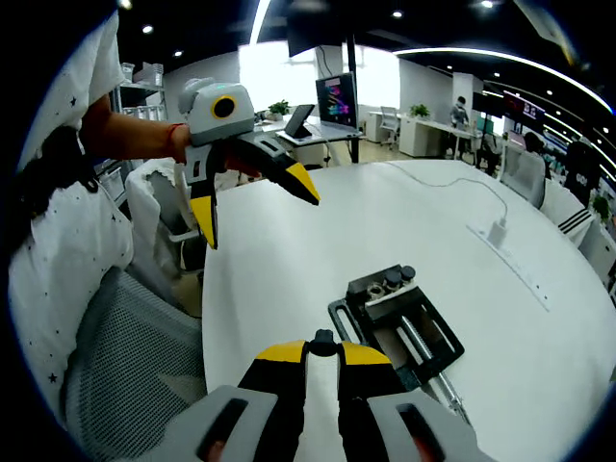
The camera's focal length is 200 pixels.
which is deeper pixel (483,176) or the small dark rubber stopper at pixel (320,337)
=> pixel (483,176)
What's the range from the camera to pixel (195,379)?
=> Pixel (195,379) sits about 193mm away.
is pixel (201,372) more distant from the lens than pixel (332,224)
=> No
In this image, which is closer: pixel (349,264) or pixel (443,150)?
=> Pixel (349,264) is the nearer one.
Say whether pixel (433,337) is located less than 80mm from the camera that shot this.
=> No
